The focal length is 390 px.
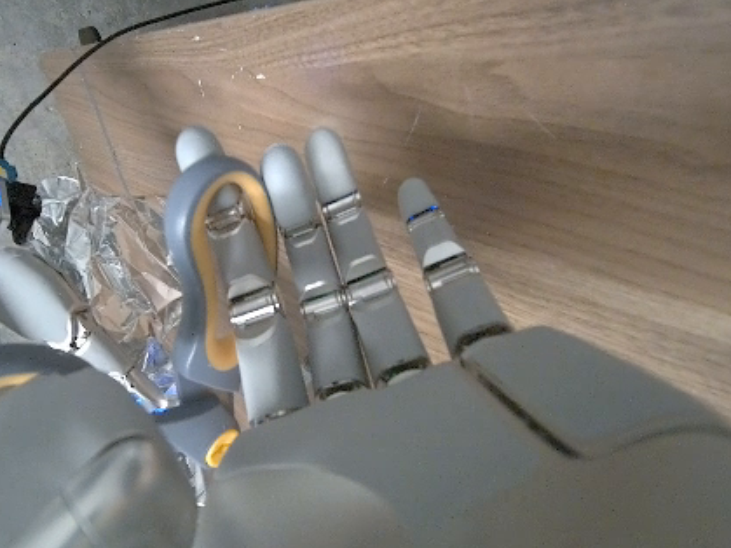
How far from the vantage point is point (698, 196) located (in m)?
0.161

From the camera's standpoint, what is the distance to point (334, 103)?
236 millimetres

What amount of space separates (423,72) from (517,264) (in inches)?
3.77

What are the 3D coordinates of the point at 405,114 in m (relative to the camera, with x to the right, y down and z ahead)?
(0.017, -0.074, 0.212)

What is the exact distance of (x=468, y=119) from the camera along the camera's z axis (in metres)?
0.194

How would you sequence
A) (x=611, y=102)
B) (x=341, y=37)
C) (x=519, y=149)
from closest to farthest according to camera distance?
(x=611, y=102) → (x=519, y=149) → (x=341, y=37)

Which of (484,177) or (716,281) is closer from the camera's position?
(716,281)

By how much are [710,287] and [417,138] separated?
4.92 inches

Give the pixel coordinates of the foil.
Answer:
(107, 259)

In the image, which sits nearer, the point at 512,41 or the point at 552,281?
the point at 512,41

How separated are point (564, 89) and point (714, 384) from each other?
0.120 metres

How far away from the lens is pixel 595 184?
0.580 feet

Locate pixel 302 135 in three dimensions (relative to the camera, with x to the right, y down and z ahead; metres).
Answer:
(-0.044, -0.086, 0.263)

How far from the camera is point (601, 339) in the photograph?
20.2 cm

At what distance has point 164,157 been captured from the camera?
0.418m

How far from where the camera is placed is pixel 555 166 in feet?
0.600

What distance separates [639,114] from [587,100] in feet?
0.054

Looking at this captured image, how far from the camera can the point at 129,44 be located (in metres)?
0.359
